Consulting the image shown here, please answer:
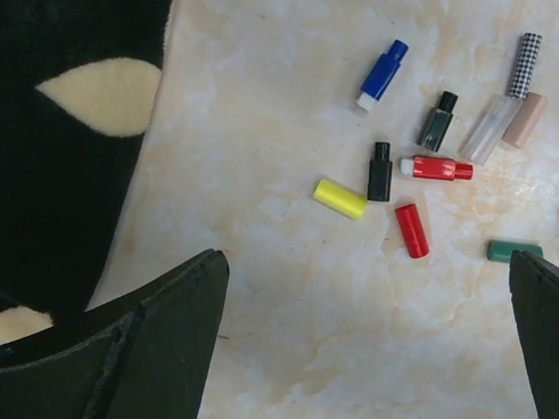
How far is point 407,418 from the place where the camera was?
305 mm

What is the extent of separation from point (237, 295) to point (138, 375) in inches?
8.41

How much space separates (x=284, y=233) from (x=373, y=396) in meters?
0.118

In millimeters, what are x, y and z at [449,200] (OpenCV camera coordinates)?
(99, -5, 275)

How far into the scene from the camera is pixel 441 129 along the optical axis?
0.258 meters

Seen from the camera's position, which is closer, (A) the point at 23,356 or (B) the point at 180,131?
(A) the point at 23,356

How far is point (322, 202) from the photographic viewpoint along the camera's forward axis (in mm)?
283

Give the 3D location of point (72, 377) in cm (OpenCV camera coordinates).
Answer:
(-3.0, 2.5, 7.9)

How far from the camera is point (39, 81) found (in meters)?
0.228

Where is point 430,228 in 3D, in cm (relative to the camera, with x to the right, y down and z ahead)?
(8.9, 1.1, 28.0)

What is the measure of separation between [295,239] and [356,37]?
12.2cm

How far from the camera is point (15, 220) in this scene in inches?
9.77

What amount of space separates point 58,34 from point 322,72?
128mm

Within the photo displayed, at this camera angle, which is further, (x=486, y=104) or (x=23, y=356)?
(x=486, y=104)

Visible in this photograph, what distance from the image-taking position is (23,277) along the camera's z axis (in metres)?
0.270

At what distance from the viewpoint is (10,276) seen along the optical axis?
26.5 centimetres

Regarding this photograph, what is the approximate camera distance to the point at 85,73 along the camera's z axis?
0.808 ft

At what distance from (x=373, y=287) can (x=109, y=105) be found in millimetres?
175

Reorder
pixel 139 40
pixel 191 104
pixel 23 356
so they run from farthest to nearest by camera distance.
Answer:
pixel 191 104 > pixel 139 40 > pixel 23 356

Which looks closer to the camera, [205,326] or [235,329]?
[205,326]

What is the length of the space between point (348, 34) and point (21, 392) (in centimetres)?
24.6

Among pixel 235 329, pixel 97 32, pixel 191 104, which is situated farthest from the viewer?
pixel 235 329

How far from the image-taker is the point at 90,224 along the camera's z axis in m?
0.283
